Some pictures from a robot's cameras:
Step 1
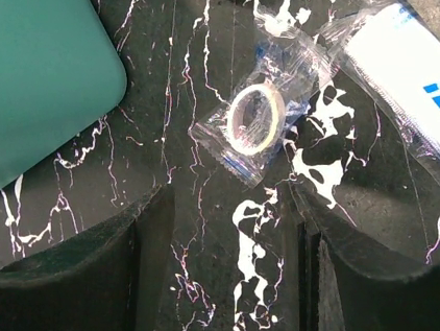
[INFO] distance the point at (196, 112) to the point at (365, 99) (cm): 9.6
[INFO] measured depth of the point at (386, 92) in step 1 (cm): 16.3
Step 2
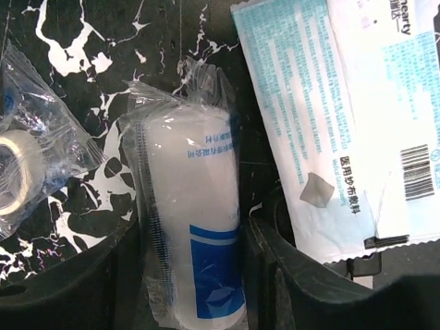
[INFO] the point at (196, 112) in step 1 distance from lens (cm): 23.9
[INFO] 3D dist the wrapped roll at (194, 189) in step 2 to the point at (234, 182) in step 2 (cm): 1.5
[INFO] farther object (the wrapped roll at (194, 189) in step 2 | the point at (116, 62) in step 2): point at (116, 62) in step 2
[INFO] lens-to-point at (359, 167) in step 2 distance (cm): 12.8
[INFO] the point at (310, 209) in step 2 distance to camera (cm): 13.5
